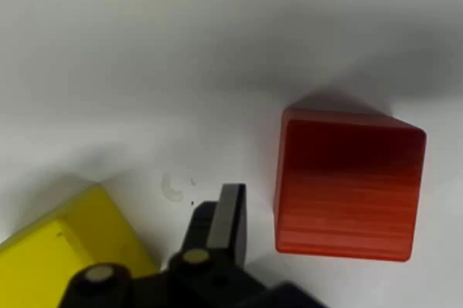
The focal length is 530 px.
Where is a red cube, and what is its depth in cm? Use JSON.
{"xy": [349, 193], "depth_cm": 18.8}
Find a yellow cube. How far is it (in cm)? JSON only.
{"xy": [17, 284], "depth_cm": 18.8}
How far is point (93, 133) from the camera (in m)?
0.231
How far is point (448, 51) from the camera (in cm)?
23.1
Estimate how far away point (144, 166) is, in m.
0.234
